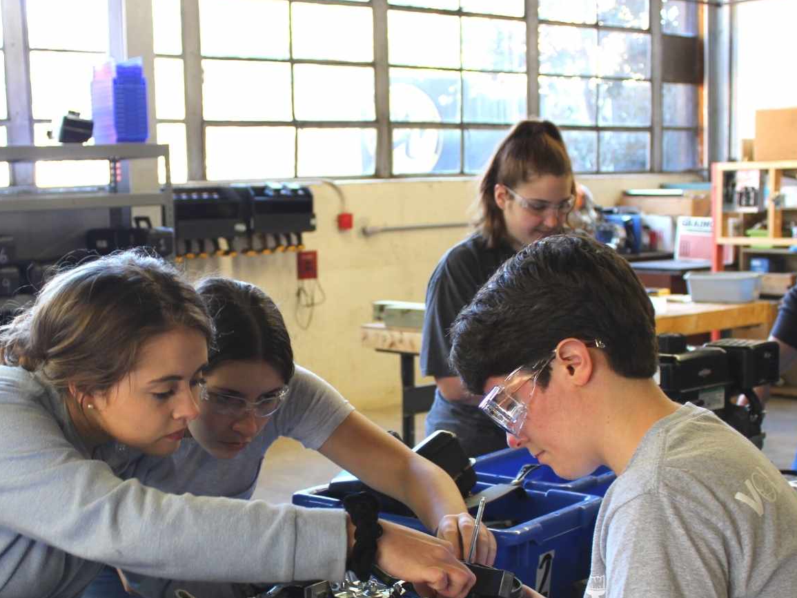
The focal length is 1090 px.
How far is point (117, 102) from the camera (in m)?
4.719
